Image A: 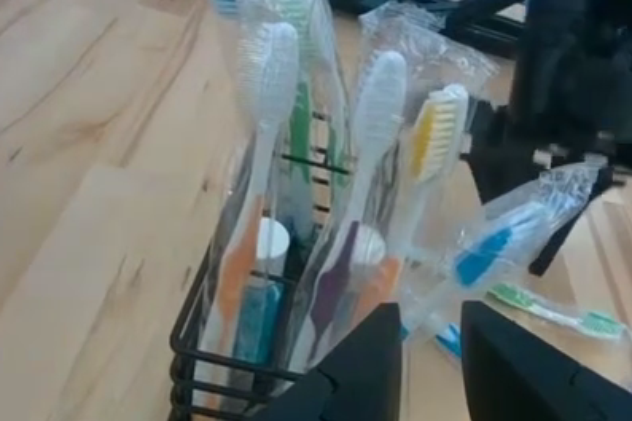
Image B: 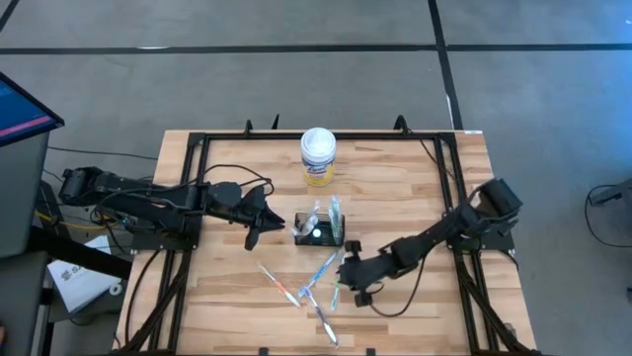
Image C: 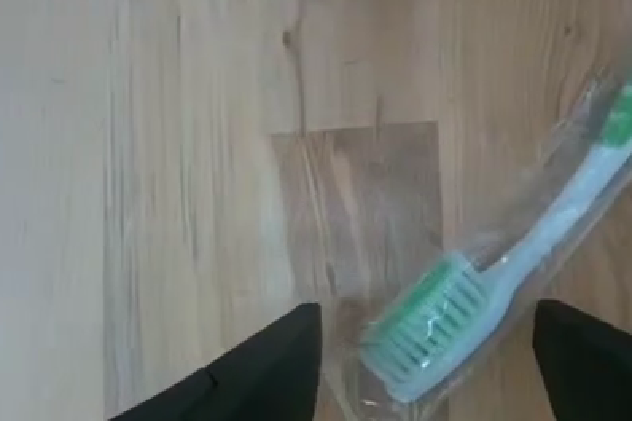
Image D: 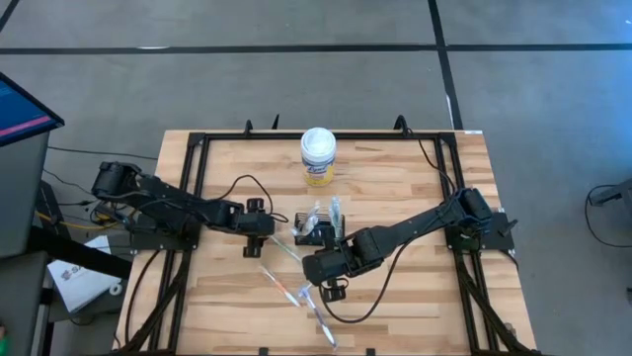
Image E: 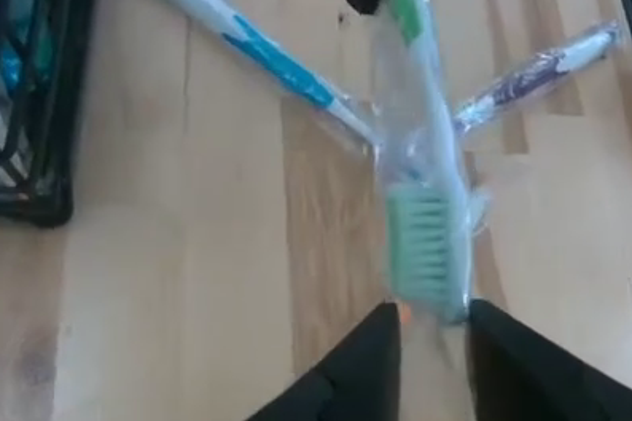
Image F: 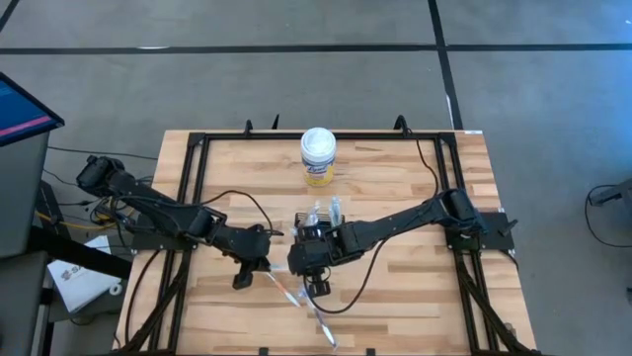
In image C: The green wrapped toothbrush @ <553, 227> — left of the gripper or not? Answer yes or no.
No.
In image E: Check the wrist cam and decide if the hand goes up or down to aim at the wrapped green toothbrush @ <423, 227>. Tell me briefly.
Up, in its own frame.
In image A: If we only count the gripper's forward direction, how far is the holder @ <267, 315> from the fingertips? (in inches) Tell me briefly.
3.6 inches more.
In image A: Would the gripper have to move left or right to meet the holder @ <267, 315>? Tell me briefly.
Left, as far as I can tell.
